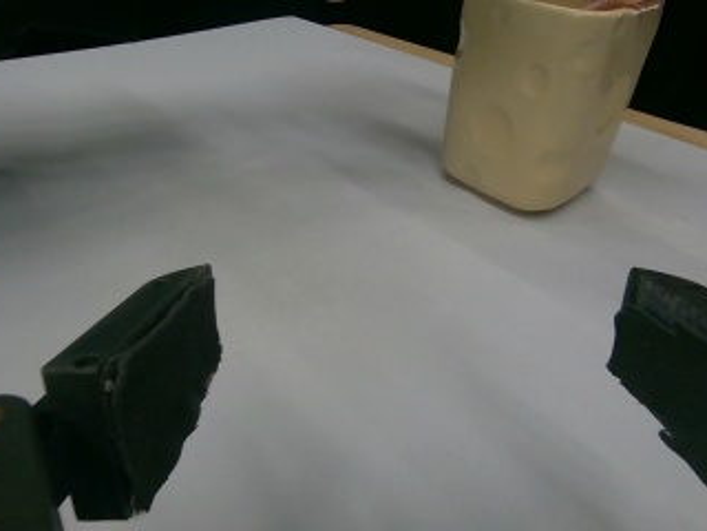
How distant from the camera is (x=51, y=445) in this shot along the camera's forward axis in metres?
0.066

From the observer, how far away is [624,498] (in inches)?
6.05

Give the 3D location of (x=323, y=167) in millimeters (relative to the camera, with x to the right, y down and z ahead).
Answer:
(-20, -67, 326)

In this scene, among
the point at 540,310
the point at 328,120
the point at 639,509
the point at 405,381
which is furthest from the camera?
the point at 328,120

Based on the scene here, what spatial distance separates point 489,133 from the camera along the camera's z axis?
0.267m

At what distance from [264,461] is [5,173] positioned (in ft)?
0.891

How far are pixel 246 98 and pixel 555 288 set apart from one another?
0.310m

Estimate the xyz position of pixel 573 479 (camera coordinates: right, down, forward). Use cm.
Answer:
(7.4, 7.2, 15.9)

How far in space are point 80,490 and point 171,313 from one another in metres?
0.027

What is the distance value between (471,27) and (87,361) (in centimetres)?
24.8

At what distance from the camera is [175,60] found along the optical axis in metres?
0.490

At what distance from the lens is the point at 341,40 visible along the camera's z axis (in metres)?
0.569

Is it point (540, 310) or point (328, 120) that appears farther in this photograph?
point (328, 120)

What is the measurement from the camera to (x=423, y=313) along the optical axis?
21.9 centimetres

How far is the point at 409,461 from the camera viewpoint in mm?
164

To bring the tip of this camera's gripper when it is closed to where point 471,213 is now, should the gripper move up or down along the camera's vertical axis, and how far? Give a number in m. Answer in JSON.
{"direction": "up", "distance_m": 0.037}

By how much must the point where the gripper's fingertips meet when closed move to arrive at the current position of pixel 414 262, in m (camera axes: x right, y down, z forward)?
(0.020, -0.008, 0.136)

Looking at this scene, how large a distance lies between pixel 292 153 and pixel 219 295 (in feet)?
0.483

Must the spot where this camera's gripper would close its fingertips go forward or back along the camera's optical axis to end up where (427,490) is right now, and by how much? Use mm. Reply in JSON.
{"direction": "forward", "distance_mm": 44}

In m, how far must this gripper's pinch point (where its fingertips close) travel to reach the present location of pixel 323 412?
0.085

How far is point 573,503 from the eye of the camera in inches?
6.01

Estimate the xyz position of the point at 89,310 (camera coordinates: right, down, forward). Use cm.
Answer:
(-11.8, 2.0, 21.7)

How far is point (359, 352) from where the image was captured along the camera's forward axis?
20.0 cm

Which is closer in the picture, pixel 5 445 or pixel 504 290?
pixel 5 445

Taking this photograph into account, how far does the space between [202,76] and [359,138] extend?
195mm

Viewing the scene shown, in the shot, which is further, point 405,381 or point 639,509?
point 405,381

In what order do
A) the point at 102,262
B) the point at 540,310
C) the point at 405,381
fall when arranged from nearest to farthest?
the point at 405,381
the point at 540,310
the point at 102,262
